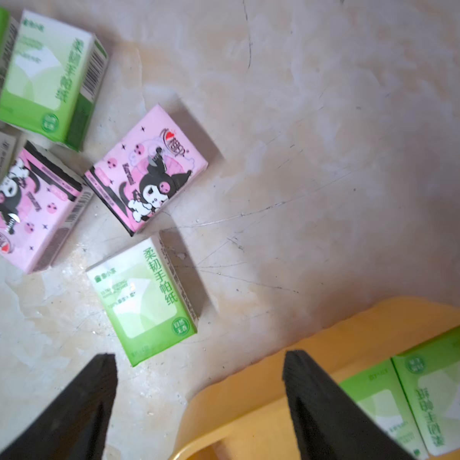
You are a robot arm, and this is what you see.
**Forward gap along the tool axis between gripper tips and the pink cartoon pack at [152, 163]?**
120 millimeters

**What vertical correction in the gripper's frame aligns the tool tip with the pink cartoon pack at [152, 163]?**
44 millimeters up

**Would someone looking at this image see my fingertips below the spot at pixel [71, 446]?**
no

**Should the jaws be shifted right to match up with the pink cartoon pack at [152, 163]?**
no

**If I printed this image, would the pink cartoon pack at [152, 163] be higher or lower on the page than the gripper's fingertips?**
higher

